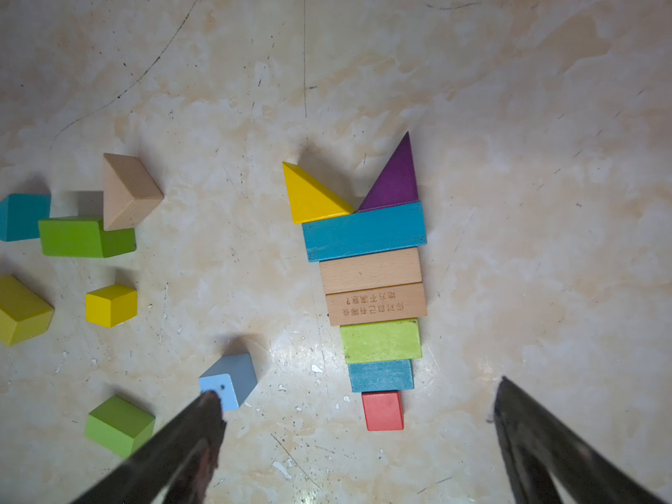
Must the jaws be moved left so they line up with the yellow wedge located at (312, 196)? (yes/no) yes
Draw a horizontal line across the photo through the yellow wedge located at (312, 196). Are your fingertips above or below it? below
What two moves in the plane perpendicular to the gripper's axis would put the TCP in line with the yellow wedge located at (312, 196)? 3.5 cm to the left and 2.8 cm up
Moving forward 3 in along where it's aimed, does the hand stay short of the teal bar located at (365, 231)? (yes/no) yes
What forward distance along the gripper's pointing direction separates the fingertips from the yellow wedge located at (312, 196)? approximately 12.6 cm
